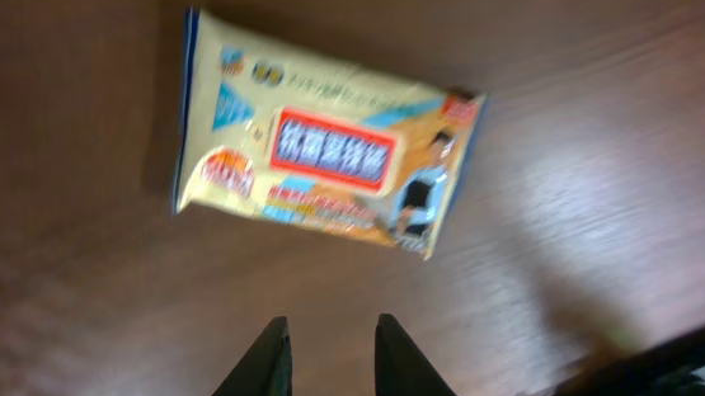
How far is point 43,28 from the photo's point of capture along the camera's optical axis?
265 millimetres

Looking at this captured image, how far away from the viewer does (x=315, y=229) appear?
1.120 ft

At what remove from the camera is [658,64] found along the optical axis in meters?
0.37

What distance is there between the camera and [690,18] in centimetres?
36.2

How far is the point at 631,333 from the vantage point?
0.44 m

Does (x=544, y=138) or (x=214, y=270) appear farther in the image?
(x=544, y=138)

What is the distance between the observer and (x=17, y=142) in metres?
0.28

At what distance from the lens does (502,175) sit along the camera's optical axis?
0.36 meters

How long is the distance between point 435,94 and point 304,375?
27.0 cm

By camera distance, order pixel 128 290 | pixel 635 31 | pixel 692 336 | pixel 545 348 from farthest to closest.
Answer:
pixel 692 336
pixel 545 348
pixel 635 31
pixel 128 290

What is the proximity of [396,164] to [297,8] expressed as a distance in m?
0.14

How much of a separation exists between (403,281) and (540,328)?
0.16 metres

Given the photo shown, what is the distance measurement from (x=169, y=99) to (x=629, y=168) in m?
0.40

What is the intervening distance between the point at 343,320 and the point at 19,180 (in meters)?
0.28

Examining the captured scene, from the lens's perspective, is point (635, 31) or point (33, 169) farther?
point (635, 31)

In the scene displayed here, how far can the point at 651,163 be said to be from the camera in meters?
0.39

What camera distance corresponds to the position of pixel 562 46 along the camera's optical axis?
0.34 metres

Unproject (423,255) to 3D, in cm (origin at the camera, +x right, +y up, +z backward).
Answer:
(6.2, -5.1, -36.7)

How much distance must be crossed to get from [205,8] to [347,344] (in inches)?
11.80

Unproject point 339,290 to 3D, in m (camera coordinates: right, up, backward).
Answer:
(-0.011, -0.080, -0.361)

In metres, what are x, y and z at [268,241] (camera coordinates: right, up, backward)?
(-0.069, -0.036, -0.336)

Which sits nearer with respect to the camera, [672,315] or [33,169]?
[33,169]

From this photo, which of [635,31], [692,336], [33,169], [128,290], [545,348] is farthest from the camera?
[692,336]
